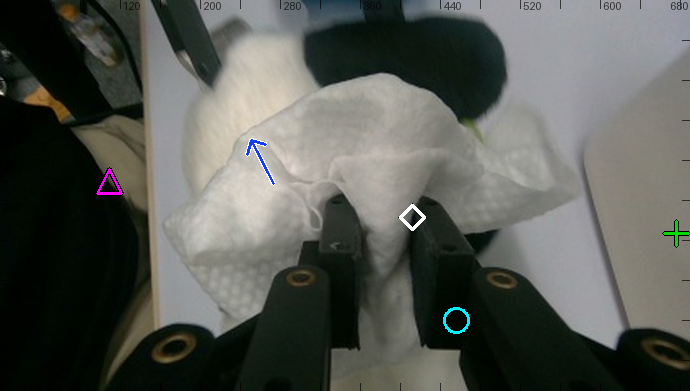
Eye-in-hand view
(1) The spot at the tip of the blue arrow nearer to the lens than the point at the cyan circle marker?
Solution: No
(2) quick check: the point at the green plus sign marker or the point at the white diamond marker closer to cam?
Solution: The point at the white diamond marker
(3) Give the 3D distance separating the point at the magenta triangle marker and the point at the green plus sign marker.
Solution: Approximately 44.9 centimeters
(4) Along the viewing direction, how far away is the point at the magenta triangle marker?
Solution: Approximately 36.0 centimeters
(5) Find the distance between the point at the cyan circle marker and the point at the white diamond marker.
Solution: Approximately 2.8 centimeters
